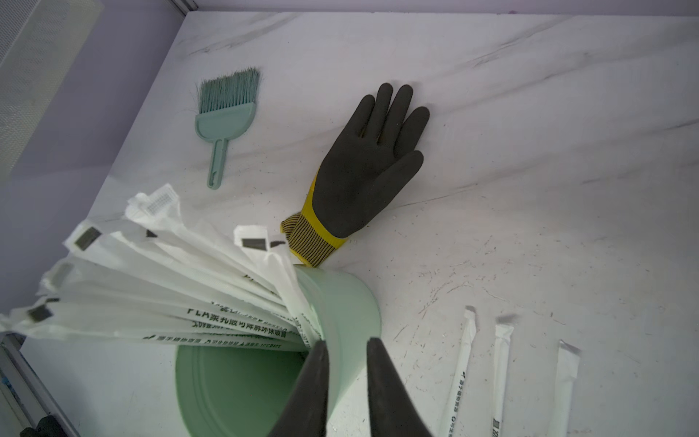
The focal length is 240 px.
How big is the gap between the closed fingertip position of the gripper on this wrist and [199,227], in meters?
0.087

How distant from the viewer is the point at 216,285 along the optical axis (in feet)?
0.456

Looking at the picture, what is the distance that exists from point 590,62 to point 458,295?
0.275m

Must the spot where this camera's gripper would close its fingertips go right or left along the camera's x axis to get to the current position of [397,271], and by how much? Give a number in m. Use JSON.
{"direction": "right", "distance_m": 0.058}

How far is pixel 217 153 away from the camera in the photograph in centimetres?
39.8

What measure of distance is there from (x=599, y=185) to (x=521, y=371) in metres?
0.182

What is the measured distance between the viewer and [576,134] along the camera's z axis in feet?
0.829

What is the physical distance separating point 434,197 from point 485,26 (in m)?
0.220

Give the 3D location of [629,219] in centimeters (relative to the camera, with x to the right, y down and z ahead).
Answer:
(26.0, 0.6, 22.4)

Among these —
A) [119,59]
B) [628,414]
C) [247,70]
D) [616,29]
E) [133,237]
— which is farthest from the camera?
[119,59]

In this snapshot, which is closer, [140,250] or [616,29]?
[140,250]

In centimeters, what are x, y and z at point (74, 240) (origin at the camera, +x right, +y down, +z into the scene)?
(-11.7, 1.1, 10.5)

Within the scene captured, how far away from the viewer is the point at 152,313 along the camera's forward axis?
0.432ft

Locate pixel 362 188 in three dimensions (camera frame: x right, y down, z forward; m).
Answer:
(0.020, -0.028, 0.291)

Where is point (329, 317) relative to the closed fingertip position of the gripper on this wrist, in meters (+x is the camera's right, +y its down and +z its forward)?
(-0.010, 0.005, 0.046)

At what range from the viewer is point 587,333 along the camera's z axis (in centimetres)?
21.5

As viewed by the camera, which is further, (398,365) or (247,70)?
(247,70)

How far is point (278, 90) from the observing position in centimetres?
39.5

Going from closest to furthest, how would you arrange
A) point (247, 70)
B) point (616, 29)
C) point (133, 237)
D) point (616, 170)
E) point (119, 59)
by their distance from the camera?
point (133, 237)
point (616, 170)
point (616, 29)
point (247, 70)
point (119, 59)

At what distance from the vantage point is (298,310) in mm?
139

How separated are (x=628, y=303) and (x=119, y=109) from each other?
793 millimetres

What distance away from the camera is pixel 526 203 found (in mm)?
252

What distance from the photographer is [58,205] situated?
450 millimetres

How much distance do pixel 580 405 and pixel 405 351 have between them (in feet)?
0.475

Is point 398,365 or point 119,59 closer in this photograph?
point 398,365

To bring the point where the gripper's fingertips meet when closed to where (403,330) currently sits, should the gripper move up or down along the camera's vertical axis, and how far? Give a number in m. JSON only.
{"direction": "down", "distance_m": 0.065}

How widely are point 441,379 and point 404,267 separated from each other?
0.342 feet
